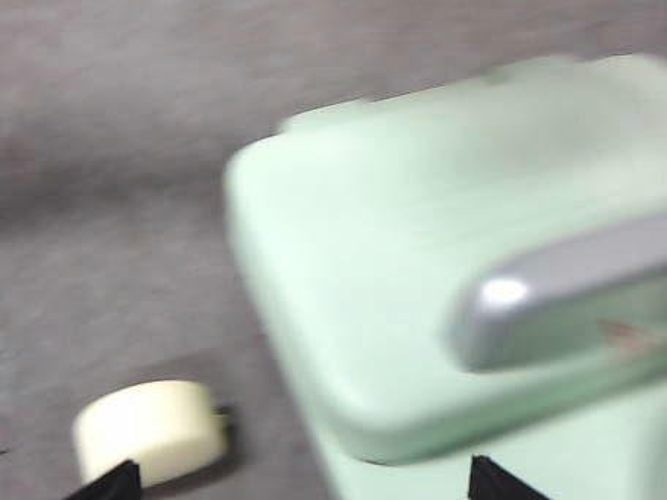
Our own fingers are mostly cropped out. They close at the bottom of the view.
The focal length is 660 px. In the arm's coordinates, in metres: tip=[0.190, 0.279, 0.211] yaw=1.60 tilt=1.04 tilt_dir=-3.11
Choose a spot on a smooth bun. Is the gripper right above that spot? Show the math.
Smooth bun: at (148, 432)
Going straight down, the gripper lands: below the picture
Offset right in the picture ~ -0.070 m
Offset up in the picture ~ 0.086 m
Picture right, in the arm's axes = (cos(yaw), sin(yaw)) = (cos(1.60), sin(1.60)) = (-0.029, 1.000)
Picture up, in the arm's axes = (-sin(yaw), cos(yaw)) = (-1.000, -0.029)
Move = offset right * picture right + offset up * picture up = -0.070 * (-0.029, 1.000) + 0.086 * (-1.000, -0.029) = (-0.084, -0.072) m
New position = tip + move = (0.190, 0.279) + (-0.084, -0.072) = (0.106, 0.207) m
Distance to move = sqrt((-0.084)**2 + (-0.072)**2) = 0.111 m
Lined up (within 0.02 m)? 0.111 >= 0.02, so no
